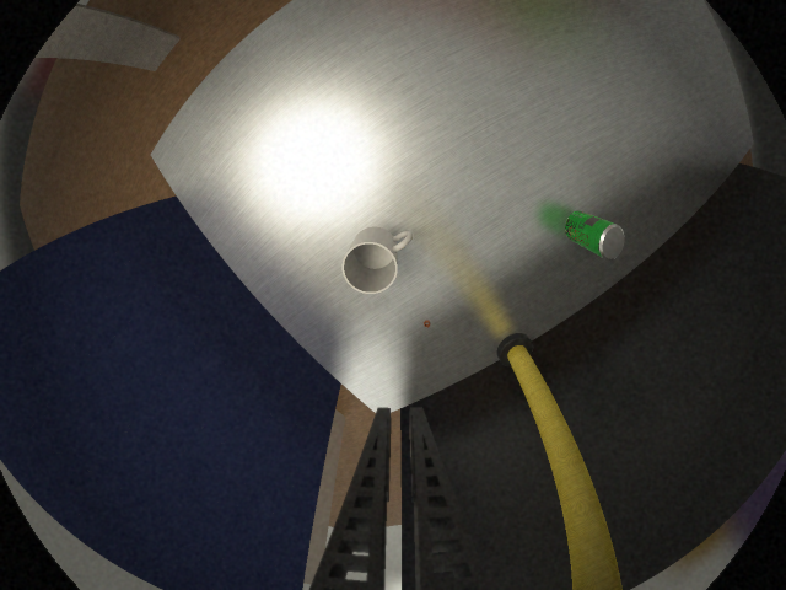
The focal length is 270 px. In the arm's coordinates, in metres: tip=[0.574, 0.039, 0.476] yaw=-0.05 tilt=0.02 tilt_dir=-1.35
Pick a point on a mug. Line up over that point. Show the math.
Mug: at (373, 259)
Where the gripper would land: (396, 223)
Gap right in the picture ≈ -0.043 m
Gap up in the picture ≈ -0.066 m
Picture right, in the arm's axes = (cos(yaw), sin(yaw)) = (cos(-0.05), sin(-0.05)) = (0.999, -0.050)
Picture up, in the arm's axes = (-sin(yaw), cos(yaw)) = (0.050, 0.999)
Move = gap right × picture right + gap up × picture up = -0.043 × (0.999, -0.050) + (-0.066) × (0.050, 0.999) = (-0.046, -0.064) m
Goal = tip + move = (0.574, 0.039) + (-0.046, -0.064) = (0.528, -0.025) m
Length of the move = √((-0.046)² + (-0.064)²) = 0.079 m
Lined up before moving (within 0.02 m)? 0.079 ≥ 0.02, so no
